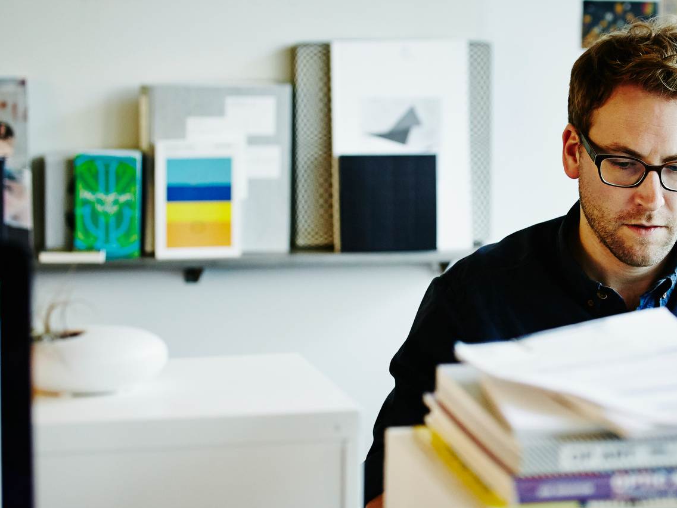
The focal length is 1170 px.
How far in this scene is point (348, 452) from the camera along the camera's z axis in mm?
931

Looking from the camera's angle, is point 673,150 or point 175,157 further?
point 175,157

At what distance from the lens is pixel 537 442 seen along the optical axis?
30.0 inches

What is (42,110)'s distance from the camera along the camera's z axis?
286 centimetres

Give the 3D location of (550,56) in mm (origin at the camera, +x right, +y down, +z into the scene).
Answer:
(538, -501, 2957)

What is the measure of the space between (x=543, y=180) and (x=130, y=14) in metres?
1.10

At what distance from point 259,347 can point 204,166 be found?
475 millimetres

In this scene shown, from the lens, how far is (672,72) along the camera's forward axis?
1.66 metres

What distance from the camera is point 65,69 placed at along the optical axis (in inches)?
112

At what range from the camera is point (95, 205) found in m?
2.81

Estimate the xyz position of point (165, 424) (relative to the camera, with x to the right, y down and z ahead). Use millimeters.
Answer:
(-134, 133, 914)

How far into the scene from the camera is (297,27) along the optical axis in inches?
113

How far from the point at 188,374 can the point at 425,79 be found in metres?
1.93

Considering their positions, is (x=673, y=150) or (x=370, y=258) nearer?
(x=673, y=150)

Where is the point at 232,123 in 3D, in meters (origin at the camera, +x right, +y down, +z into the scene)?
(-0.25, -0.31, 2.86)

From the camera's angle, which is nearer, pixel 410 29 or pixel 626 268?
pixel 626 268

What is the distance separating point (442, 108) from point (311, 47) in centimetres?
35

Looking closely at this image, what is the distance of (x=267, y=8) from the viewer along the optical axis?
287cm

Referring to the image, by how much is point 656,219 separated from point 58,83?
170cm

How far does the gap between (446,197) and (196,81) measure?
667 mm

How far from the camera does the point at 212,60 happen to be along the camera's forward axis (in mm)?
2882
